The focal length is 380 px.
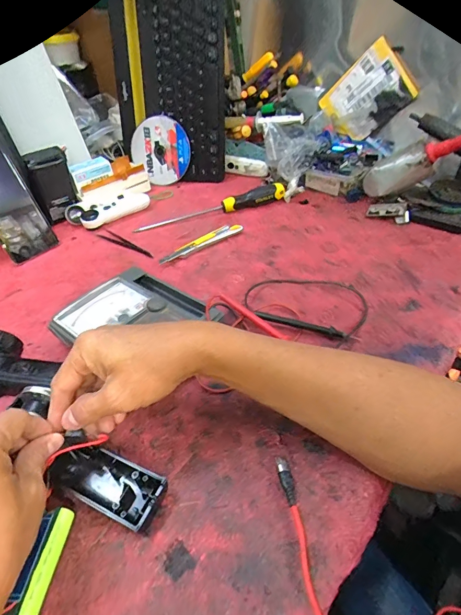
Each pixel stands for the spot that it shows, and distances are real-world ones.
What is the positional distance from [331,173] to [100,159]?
387 millimetres

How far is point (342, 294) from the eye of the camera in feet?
1.460

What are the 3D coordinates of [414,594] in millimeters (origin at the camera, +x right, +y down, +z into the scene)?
(223, 347, 461)

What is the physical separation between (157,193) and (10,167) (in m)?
0.228

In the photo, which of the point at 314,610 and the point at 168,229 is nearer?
the point at 314,610

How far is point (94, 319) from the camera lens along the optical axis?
0.404 meters

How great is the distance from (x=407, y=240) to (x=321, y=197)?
0.164 metres

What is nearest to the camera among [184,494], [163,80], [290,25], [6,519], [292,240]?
[6,519]

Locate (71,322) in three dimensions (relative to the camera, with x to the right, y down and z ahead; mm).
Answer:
(-169, 16, 407)

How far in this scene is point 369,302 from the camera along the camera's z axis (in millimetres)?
438

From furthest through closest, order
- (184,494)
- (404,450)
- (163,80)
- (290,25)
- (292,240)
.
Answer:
(290,25), (163,80), (292,240), (184,494), (404,450)

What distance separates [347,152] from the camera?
2.095ft

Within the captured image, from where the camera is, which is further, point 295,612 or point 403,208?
point 403,208

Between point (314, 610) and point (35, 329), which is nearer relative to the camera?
point (314, 610)

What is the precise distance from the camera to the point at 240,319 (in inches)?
16.72

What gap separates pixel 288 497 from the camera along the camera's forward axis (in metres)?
0.286

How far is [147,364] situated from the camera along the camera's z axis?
0.268 meters

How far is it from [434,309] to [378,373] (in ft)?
0.605

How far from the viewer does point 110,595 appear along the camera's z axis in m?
0.251

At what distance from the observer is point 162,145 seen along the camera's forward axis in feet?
2.217

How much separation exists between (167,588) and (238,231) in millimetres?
437

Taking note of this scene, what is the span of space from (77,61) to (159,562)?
0.860 meters

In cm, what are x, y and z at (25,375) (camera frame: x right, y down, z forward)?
(-20.2, 6.7, 37.6)
